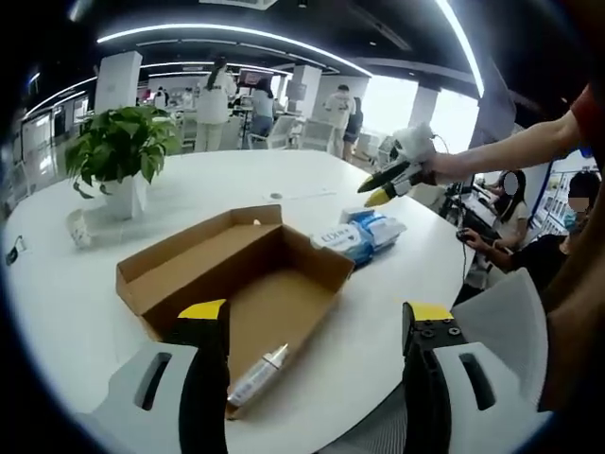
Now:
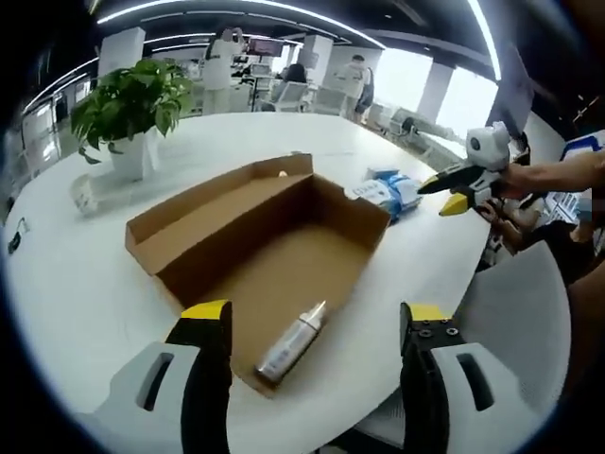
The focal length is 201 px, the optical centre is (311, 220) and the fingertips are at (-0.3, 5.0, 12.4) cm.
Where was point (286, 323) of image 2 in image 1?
[252, 360]
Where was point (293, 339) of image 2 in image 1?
[257, 375]
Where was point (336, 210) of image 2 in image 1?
[304, 258]
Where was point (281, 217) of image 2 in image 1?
[256, 262]
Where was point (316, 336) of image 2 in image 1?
[278, 373]
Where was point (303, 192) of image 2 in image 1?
[275, 241]
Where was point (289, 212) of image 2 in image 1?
[264, 258]
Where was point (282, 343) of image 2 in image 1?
[247, 378]
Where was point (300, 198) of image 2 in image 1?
[272, 246]
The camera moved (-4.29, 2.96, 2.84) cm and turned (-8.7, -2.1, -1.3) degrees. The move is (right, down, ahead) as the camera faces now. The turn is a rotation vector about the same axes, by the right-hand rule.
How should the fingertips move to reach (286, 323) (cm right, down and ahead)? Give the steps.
Same point in image 1: (252, 360)
Lens distortion: too large to triangulate
Depth: about 22.5 cm
Right of the camera: about -3.1 cm
Down from the camera: about 12.8 cm
Offset = (right, down, depth) - fingertips = (-3.1, 12.8, 22.5) - (-0.3, 5.0, 12.4) = (-2.8, 7.8, 10.1) cm
Is that point where the fingertips would close? no
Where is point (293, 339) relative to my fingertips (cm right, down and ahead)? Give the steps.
Same point in image 1: (257, 375)
Lens distortion: too large to triangulate
Depth: about 18.9 cm
Right of the camera: about -1.9 cm
Down from the camera: about 12.8 cm
Offset = (right, down, depth) - fingertips = (-1.9, 12.8, 18.9) - (-0.3, 5.0, 12.4) = (-1.6, 7.8, 6.5) cm
Is that point where the fingertips would close? no
